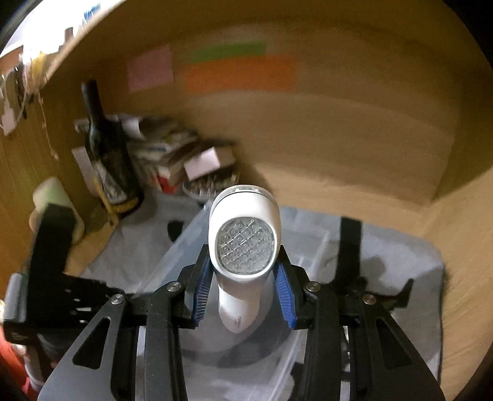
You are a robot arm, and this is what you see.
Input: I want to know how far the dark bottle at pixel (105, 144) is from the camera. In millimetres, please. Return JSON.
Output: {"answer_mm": 238}
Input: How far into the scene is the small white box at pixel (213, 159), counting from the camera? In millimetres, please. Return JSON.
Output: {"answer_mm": 311}
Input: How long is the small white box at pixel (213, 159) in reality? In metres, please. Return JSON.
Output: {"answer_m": 0.094}
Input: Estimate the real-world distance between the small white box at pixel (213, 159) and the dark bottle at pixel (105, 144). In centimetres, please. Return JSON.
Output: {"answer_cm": 18.8}
